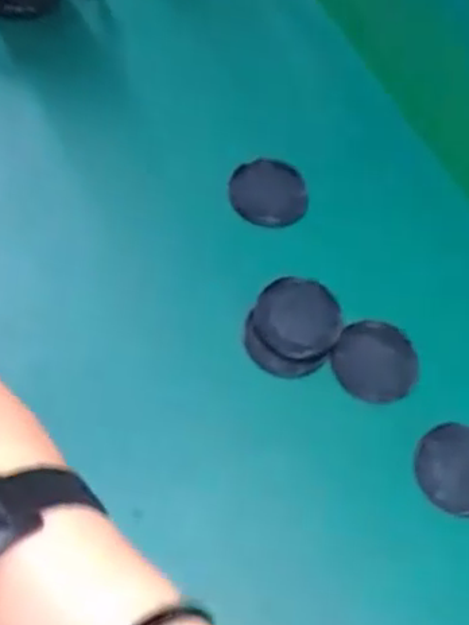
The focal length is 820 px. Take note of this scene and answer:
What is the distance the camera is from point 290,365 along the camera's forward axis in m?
0.465

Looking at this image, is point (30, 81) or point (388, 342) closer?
point (388, 342)

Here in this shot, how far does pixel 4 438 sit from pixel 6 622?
70 mm

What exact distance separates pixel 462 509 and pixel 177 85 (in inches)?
12.61

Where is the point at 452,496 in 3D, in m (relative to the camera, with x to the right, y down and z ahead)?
(0.117, 0.098, 0.435)

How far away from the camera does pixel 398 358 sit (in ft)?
1.551

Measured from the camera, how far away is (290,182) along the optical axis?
1.707 feet

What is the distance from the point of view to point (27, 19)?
22.10 inches

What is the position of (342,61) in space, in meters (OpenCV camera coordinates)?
(0.076, -0.175, 0.555)

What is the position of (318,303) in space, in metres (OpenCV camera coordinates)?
(0.050, -0.006, 0.477)

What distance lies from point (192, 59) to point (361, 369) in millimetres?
241

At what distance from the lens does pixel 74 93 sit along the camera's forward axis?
0.542m

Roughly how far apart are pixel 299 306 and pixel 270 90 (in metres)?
0.159

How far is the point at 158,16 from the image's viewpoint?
22.46 inches

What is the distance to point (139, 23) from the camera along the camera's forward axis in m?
0.569

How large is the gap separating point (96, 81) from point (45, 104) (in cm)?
3.7

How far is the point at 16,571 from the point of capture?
28.2cm

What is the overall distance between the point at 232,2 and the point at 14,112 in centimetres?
17.4

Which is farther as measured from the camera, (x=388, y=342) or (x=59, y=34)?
(x=59, y=34)

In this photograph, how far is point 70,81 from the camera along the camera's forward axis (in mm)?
543
